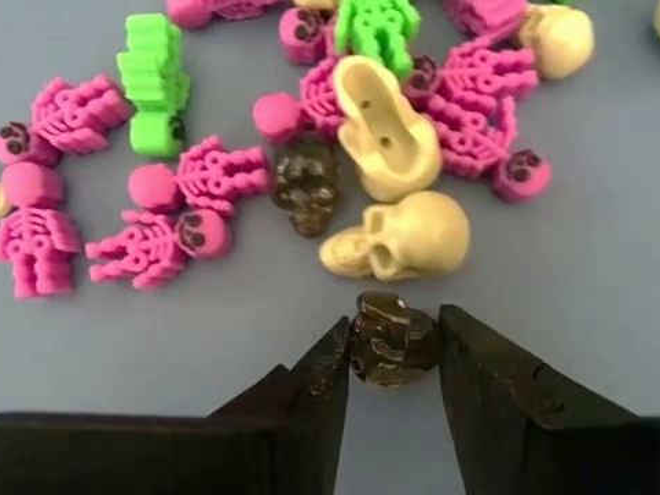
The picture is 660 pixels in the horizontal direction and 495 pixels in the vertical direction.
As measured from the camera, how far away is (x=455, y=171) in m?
0.111

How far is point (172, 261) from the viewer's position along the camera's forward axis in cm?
10.9

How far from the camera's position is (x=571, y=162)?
0.113 m

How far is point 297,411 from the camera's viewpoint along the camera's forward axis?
6.0 cm

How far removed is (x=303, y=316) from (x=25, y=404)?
0.244 feet

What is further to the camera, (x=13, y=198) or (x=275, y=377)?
(x=13, y=198)

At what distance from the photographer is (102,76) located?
0.117 m

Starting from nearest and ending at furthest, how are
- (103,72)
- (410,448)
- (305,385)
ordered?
(305,385) → (410,448) → (103,72)

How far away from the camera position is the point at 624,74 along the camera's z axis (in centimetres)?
11.6

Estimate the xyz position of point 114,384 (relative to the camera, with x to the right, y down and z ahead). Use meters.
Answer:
(-0.054, 0.035, 0.112)

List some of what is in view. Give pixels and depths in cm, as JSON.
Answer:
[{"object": "dark brown skull", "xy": [395, 323], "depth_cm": 9.4}]

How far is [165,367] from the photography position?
112mm

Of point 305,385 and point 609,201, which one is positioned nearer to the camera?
point 305,385

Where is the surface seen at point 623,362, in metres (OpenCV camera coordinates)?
(0.070, 0.028, 0.104)

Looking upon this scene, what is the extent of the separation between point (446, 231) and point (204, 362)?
67 mm

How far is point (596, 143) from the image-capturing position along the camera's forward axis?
0.372 ft

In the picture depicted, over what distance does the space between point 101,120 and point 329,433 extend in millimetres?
100

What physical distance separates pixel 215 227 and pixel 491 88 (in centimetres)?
7.6
